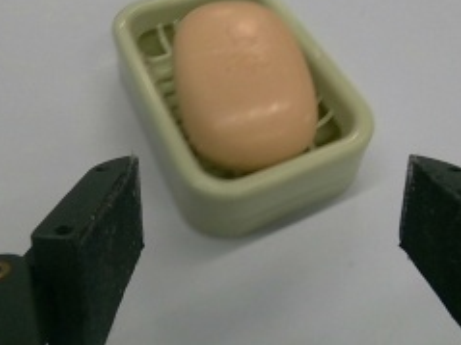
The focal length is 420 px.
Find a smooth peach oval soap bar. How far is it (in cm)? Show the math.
Position in the image: (245, 93)
Opposite edges: (180, 99), (307, 68)
Size in pixels = sqrt((307 - 180)^2 + (99 - 68)^2) = 131 px
True size: about 5.5 cm
Depth = focal length * true size / size in pixels = 420 * 5.5 / 131 = 17.6 cm
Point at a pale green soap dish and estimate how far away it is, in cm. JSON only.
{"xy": [228, 203], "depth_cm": 15.3}
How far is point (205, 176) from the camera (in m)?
0.153
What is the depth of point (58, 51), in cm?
23.0
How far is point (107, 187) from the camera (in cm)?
8.1
